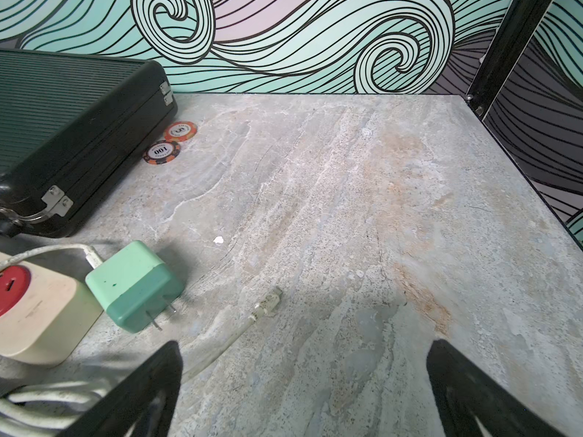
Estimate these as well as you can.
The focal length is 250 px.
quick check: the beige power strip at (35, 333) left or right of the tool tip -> Left
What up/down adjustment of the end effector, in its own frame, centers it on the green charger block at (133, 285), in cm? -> Down 2.7 centimeters
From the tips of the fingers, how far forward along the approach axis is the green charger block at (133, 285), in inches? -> 2.6 inches
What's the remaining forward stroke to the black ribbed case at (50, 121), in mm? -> 158 millimeters
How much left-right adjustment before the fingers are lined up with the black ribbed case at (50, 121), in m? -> Left 0.216 meters
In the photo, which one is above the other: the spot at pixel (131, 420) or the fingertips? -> The fingertips
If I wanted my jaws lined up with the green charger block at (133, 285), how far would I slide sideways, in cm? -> Left 11.4 centimeters
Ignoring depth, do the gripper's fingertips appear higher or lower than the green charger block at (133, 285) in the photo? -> Lower
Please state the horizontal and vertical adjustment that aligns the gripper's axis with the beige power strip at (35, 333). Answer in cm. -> Left 15.9 centimeters, down 3.7 centimeters
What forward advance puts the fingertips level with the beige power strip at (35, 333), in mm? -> 38 millimeters
